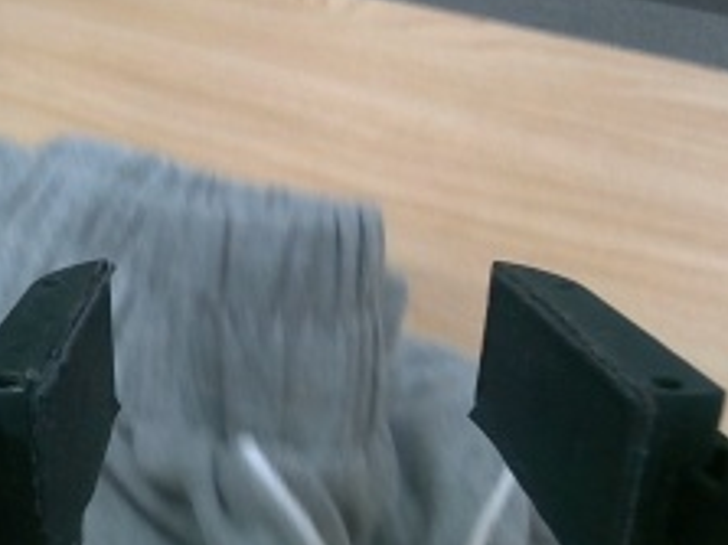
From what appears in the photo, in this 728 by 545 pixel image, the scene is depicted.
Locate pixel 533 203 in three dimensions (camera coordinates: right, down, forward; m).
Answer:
(0.058, -0.024, 0.264)

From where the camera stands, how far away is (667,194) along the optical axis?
271 mm

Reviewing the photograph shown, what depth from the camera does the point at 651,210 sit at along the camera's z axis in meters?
0.265

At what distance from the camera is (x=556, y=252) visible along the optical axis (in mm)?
250

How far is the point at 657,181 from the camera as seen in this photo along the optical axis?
275mm

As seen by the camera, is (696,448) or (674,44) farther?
(674,44)

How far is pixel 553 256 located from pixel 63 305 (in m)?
0.194

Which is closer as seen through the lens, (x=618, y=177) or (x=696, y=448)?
(x=696, y=448)

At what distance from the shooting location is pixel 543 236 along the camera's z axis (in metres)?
0.255

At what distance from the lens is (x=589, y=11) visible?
1437mm

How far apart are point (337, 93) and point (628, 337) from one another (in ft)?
0.766

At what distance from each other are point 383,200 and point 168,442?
0.429 feet

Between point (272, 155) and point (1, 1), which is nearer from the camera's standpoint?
point (272, 155)

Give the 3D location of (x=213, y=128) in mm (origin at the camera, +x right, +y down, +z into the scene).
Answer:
(-61, -58, 282)

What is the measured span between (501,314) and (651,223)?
0.590 feet

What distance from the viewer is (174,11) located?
0.335 meters

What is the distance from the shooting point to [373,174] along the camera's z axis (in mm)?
270

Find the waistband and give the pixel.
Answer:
[233, 282]
